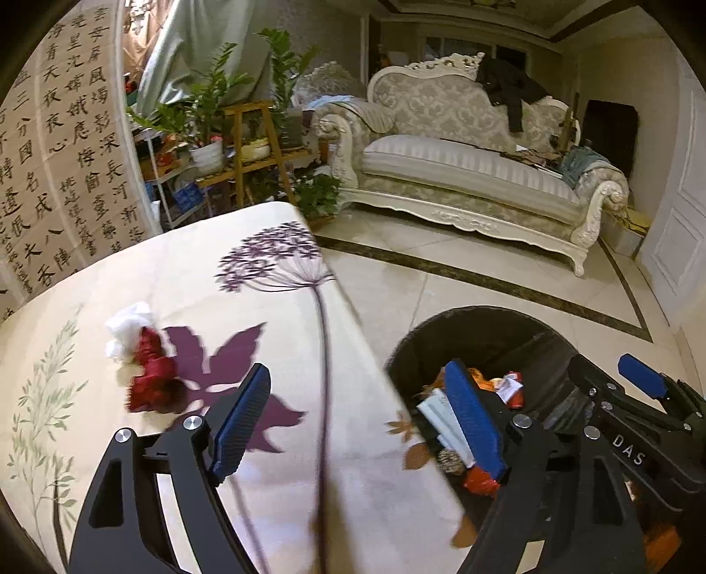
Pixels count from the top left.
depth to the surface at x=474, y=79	132.5 centimetres
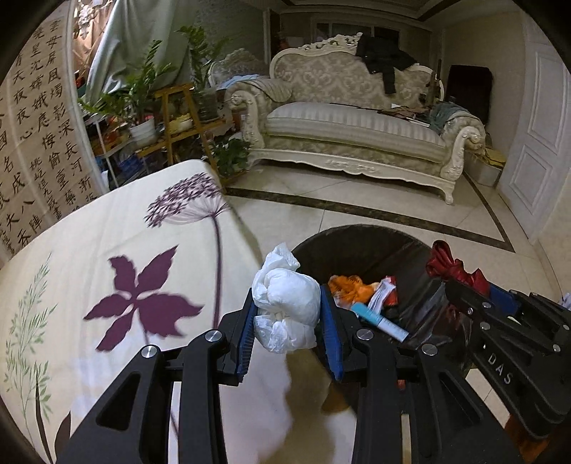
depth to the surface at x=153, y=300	16.0 centimetres
